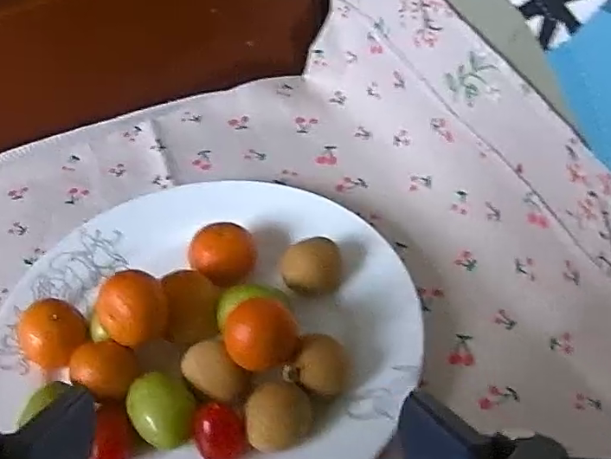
[request] Which should a helper touch first if told to work through the objects from left to right in this photo, the round orange fruit at pixel (131, 307) or the kiwi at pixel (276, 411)?
a. the round orange fruit b. the kiwi
[reply] a
[request] With pixel x growing to the right, is the x of the kiwi minus the x of the round orange fruit at pixel (131, 307) positive or negative?
a. negative b. positive
[reply] b
[request] In top-left-origin pixel coordinates, would checking whether the y of the kiwi is below the y of the tangerine at pixel (222, 251) numerically return true?
a. yes b. no
[reply] b
